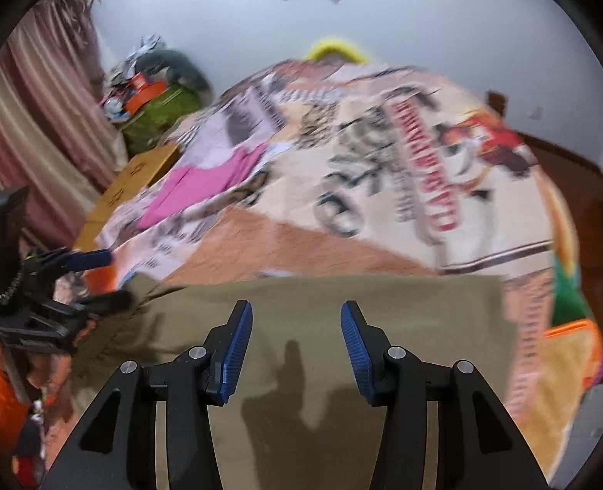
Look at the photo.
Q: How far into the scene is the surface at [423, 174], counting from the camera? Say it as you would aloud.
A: Twenty-nine centimetres
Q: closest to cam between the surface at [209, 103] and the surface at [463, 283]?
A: The surface at [463, 283]
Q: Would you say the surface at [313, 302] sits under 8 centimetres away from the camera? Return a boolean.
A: False
